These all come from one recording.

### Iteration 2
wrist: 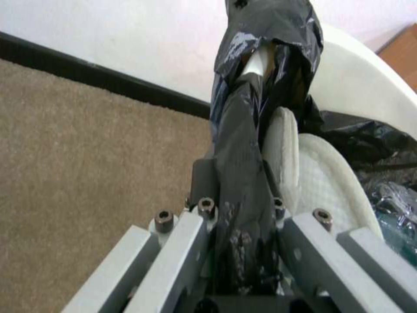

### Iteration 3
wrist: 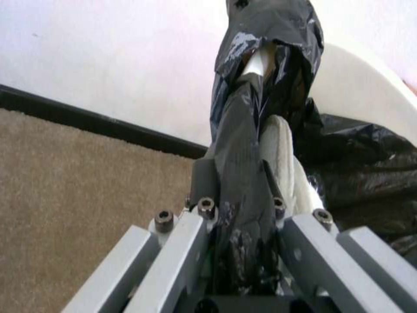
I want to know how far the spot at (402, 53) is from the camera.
That's 0.441 m.

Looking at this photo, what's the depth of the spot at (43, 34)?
Looks like 0.357 m.

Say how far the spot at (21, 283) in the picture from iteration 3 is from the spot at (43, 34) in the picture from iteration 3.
It comes to 0.326 m.

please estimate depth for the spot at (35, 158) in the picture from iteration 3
Maybe 0.450 m.

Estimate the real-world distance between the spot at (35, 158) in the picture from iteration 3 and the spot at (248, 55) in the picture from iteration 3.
Just about 0.506 m.

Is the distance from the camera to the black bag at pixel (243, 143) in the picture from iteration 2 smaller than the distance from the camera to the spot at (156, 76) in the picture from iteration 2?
Yes

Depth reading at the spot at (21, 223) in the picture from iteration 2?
Looks like 0.360 m.

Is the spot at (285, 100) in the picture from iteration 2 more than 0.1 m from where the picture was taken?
Yes

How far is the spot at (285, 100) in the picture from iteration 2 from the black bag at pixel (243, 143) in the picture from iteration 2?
Best guess: 0.068 m.

